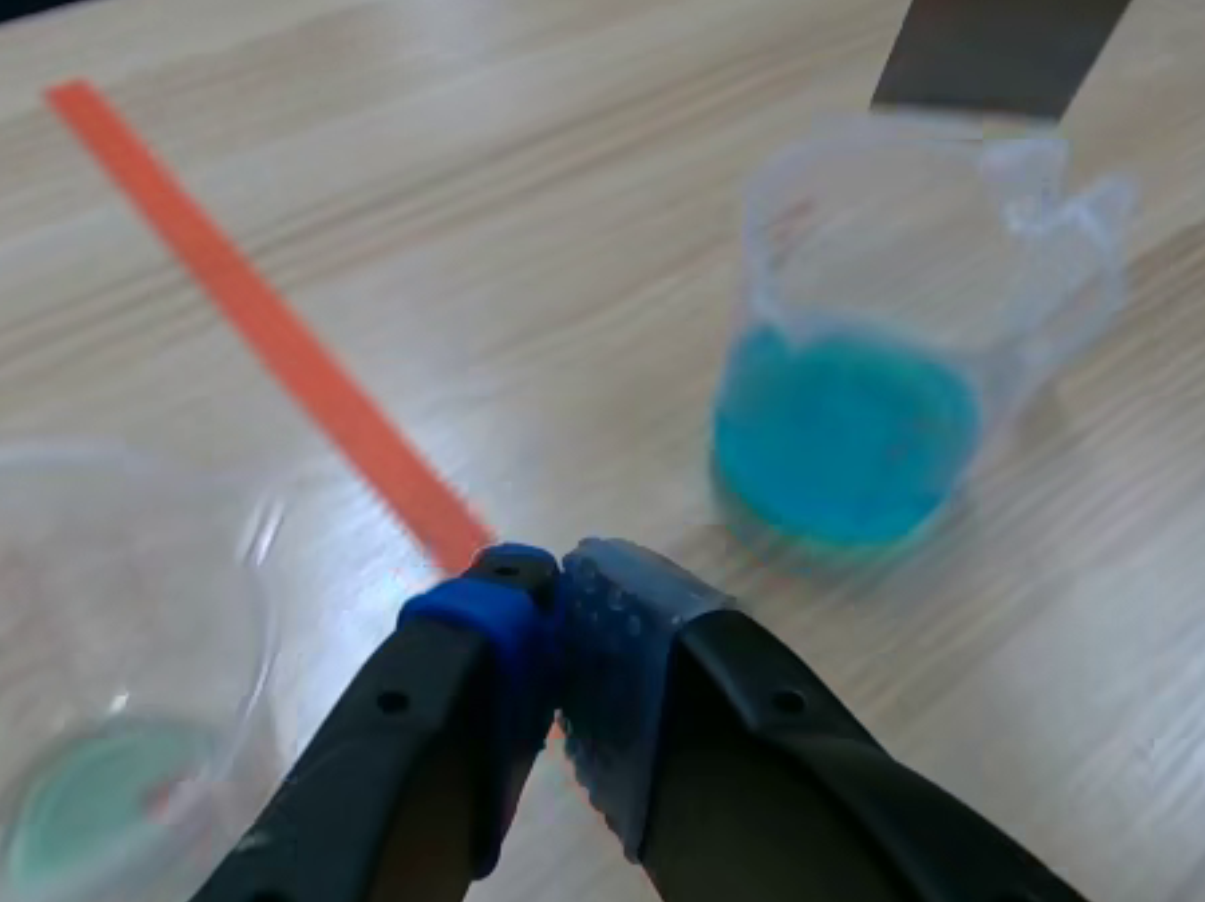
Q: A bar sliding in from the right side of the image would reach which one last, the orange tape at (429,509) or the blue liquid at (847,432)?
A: the orange tape
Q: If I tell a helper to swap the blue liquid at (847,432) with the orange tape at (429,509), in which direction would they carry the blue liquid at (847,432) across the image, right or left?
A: left
